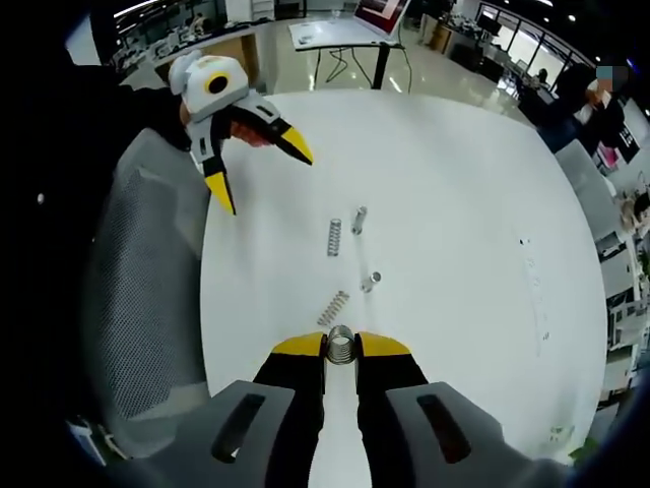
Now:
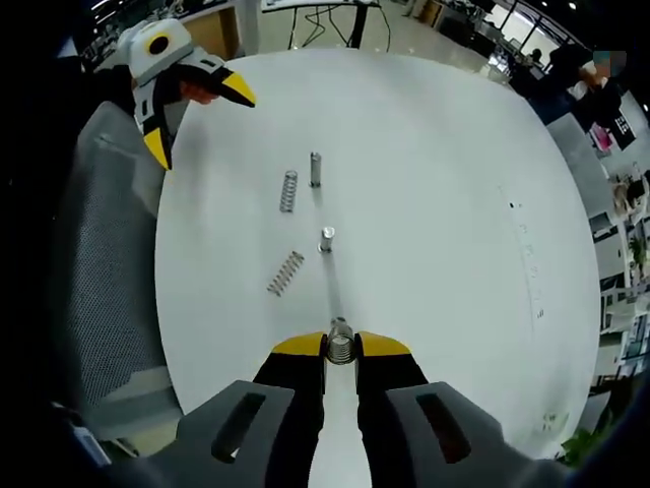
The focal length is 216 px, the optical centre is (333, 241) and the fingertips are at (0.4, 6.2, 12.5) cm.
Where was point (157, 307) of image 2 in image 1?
[204, 333]
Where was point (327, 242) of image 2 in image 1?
[372, 285]
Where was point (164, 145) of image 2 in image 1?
[227, 189]
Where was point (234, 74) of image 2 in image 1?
[291, 128]
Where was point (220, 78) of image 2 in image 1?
[279, 131]
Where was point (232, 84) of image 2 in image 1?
[290, 139]
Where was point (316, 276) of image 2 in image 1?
[358, 310]
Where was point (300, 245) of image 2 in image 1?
[345, 285]
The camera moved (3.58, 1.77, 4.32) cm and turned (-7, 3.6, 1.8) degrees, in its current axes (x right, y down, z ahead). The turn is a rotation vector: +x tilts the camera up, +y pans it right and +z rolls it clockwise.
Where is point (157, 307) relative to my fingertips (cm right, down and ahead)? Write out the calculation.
Same point in image 1: (204, 333)
Lens distortion: too large to triangulate
Estimated depth ≈ 19.8 cm
Right of the camera ≈ -22.5 cm
Down from the camera ≈ 8.4 cm
From the fingertips = (right, down, depth) − fingertips = (-22.5, 8.4, 19.8) − (0.4, 6.2, 12.5) = (-22.9, 2.2, 7.3) cm
Between the fingers? no
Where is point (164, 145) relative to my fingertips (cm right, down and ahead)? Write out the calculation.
Same point in image 1: (227, 189)
Lens distortion: too large to triangulate
Estimated depth ≈ 13.9 cm
Right of the camera ≈ -15.8 cm
Down from the camera ≈ -8.9 cm
From the fingertips = (right, down, depth) − fingertips = (-15.8, -8.9, 13.9) − (0.4, 6.2, 12.5) = (-16.2, -15.1, 1.4) cm
Between the fingers? no
